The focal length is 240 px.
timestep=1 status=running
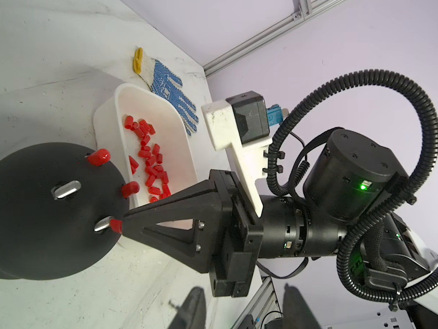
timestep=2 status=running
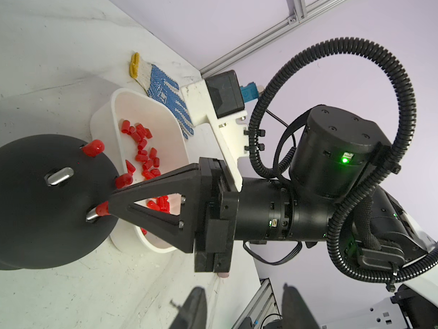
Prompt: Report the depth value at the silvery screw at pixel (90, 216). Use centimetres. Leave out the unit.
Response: 21.0

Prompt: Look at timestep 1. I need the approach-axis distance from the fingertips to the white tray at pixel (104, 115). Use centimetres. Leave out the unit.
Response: 28.1

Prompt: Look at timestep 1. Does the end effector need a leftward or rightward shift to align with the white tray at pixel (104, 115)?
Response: left

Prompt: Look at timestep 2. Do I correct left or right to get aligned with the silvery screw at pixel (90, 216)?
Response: left

